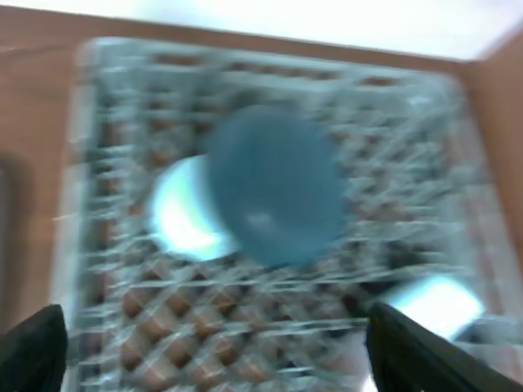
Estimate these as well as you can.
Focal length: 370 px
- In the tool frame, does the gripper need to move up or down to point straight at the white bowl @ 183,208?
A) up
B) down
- B
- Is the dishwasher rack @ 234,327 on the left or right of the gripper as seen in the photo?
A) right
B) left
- A
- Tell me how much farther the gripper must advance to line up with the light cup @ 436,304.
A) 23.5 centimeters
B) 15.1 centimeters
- A
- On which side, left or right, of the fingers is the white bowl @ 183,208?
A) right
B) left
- B
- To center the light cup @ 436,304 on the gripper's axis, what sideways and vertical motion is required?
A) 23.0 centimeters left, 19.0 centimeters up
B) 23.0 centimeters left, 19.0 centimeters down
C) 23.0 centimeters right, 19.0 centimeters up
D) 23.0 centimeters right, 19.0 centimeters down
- D
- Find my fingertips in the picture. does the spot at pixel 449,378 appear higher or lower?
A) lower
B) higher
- A
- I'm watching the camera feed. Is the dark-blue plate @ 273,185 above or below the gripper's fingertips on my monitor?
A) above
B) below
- A
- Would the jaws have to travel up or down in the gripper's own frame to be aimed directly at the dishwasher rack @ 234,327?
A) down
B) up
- A
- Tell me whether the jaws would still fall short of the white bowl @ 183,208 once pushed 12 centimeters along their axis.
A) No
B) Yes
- B
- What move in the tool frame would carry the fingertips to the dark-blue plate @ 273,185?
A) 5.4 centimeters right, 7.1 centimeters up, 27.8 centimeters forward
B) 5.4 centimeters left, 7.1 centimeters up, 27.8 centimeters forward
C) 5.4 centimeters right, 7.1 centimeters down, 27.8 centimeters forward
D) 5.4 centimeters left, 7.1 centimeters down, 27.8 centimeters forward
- C
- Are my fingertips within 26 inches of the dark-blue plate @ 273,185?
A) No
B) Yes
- B
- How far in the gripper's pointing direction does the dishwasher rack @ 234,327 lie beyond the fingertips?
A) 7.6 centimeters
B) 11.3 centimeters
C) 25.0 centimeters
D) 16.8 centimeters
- C
